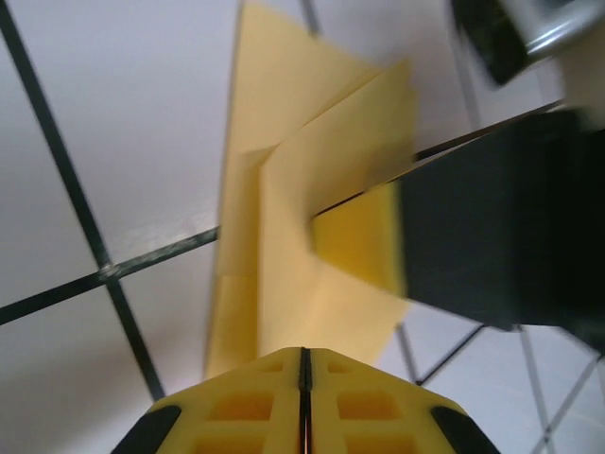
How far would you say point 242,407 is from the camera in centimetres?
7.3

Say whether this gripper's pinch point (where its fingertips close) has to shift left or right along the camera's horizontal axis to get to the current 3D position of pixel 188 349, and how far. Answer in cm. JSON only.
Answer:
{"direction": "left", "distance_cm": 3.6}

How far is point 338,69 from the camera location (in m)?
0.152

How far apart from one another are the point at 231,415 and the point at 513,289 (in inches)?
3.25

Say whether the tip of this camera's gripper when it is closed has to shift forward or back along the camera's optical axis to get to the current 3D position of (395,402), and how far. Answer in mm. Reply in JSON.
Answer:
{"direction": "back", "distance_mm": 26}

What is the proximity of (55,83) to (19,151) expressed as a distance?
0.80 inches

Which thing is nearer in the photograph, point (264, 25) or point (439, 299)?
point (439, 299)

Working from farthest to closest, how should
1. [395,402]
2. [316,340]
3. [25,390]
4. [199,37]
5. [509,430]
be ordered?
[509,430] > [316,340] > [199,37] > [25,390] > [395,402]

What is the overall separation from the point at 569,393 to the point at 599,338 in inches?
8.38

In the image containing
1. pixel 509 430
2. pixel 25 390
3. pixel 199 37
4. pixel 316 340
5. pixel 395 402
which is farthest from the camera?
pixel 509 430

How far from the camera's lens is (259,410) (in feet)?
0.239

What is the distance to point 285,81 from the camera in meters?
0.137

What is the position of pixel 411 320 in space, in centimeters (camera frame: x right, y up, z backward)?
(5.1, -4.2, -17.1)

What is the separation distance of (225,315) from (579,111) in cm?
12.1

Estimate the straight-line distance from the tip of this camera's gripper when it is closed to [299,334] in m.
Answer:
0.042

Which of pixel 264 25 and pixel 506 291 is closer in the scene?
pixel 506 291

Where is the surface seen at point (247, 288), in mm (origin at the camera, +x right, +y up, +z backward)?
(-18, -20, -125)

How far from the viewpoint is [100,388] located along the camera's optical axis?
10.0 cm

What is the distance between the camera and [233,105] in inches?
4.93

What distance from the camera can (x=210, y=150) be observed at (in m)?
0.120

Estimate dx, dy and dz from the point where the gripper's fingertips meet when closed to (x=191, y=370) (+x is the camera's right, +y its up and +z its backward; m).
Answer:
(-0.035, -0.009, -0.020)

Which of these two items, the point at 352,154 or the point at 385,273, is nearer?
the point at 385,273

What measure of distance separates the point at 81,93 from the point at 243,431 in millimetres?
94

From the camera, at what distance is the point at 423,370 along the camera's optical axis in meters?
0.174

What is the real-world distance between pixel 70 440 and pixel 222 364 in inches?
1.70

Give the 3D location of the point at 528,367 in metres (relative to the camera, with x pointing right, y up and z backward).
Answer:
(0.143, -0.087, -0.232)

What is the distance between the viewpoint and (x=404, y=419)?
6.1 cm
